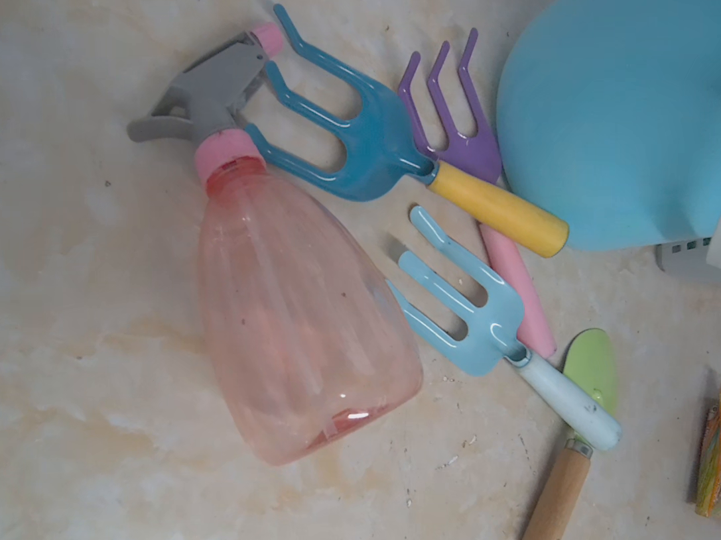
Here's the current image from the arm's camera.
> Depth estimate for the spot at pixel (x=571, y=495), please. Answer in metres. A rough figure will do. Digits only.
0.32
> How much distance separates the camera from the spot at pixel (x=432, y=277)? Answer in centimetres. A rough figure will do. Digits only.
29
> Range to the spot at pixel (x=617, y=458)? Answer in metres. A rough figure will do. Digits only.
0.39
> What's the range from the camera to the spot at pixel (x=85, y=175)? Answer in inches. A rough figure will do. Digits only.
8
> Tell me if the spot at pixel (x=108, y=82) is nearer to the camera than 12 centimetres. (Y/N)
N
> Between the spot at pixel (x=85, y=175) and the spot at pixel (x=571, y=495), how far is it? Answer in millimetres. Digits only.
357
